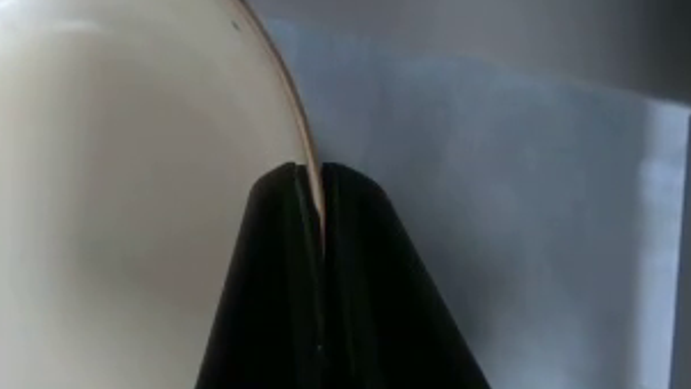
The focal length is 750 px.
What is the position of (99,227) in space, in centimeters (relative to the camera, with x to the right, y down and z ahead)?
(-5.7, 0.8, 16.8)

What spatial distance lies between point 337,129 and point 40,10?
596 mm

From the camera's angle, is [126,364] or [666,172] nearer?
[126,364]

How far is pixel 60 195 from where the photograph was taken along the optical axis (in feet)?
0.56

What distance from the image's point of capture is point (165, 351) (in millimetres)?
163

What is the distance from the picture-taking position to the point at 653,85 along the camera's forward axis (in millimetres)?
661

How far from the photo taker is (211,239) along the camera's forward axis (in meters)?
0.16

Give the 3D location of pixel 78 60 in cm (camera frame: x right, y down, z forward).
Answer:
(-6.2, -3.1, 16.8)

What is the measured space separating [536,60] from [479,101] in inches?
2.53

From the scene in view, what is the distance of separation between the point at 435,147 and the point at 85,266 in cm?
58.5

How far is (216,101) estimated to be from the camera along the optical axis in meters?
0.16

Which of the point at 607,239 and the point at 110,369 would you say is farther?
the point at 607,239

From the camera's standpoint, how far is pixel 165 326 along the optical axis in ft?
0.54

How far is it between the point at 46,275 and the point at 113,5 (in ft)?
0.21

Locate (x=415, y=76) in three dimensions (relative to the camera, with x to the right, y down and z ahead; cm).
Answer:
(6.4, -11.3, 73.0)

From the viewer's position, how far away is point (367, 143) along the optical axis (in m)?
0.74

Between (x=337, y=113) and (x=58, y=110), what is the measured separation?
0.59 meters

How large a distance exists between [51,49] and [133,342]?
7.1 centimetres

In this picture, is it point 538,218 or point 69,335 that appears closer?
point 69,335

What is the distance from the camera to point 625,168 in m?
0.71

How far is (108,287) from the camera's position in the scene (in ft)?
0.55
